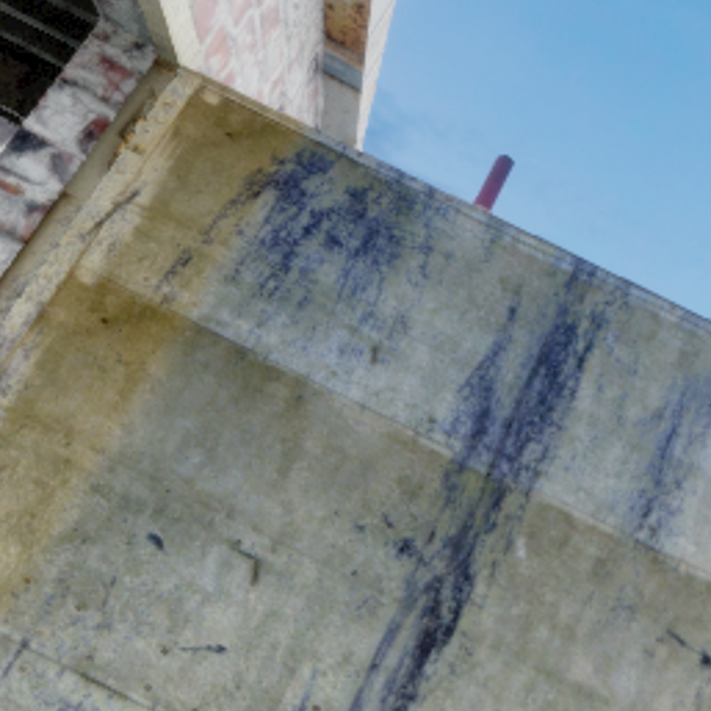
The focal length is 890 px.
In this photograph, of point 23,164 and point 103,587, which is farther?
point 23,164

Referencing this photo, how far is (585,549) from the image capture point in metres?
2.68

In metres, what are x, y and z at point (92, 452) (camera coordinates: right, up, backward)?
(-0.72, -0.25, -2.80)

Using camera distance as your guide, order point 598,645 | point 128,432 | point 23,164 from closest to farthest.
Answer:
point 598,645 < point 128,432 < point 23,164

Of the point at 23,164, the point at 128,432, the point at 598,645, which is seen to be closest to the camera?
the point at 598,645

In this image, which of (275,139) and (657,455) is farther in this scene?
(275,139)

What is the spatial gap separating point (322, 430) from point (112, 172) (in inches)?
42.0

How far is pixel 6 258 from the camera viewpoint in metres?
2.96

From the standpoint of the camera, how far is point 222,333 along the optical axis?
284cm

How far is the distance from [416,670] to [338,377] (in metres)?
0.86

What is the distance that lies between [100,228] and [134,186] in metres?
0.16

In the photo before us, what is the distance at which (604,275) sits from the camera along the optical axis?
2820 millimetres

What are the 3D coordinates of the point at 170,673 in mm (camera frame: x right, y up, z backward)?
(-464, -838, -2682)

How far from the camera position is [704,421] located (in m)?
2.72

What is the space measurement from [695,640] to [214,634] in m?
1.38

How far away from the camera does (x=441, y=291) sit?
284 centimetres

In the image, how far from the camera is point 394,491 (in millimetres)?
2736

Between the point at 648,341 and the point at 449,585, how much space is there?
968mm

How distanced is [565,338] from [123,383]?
1.35m

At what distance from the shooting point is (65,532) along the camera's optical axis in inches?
109

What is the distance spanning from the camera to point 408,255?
113 inches

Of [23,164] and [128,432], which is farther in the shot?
[23,164]

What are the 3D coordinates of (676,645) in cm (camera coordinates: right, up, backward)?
(96, -85, -261)
